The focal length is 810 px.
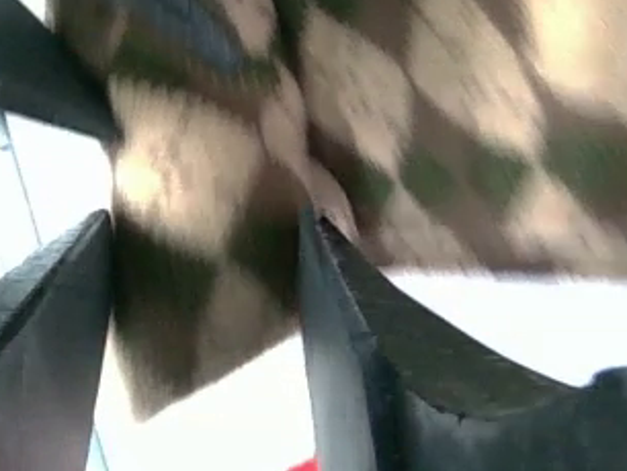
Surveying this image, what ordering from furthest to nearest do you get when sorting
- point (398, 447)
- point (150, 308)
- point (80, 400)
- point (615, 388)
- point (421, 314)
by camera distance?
point (150, 308)
point (80, 400)
point (421, 314)
point (398, 447)
point (615, 388)

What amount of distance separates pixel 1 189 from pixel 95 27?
0.160m

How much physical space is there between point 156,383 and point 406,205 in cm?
5.8

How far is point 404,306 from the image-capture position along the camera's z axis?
10.1 centimetres

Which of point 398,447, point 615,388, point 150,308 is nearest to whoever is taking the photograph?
point 615,388

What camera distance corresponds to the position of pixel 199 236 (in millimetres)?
141

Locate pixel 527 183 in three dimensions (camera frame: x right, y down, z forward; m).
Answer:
(0.035, -0.009, 0.137)

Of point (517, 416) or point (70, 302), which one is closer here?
point (517, 416)

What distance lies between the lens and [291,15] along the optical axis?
0.153 meters

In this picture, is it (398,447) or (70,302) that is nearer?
(398,447)

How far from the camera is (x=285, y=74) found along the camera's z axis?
15.3cm

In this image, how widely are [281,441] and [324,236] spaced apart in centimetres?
12.9

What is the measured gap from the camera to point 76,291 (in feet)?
0.390

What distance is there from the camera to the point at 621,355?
0.157m

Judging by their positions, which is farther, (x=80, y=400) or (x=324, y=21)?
(x=324, y=21)

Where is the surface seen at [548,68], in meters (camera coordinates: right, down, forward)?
(0.035, -0.025, 0.123)

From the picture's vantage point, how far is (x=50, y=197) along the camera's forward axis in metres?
0.259

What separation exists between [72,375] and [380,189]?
0.071 meters

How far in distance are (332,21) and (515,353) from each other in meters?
0.077

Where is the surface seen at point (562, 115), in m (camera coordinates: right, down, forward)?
(0.038, -0.019, 0.126)

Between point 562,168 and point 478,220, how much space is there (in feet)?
0.070

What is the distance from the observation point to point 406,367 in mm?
82

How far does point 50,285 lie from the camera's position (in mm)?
105
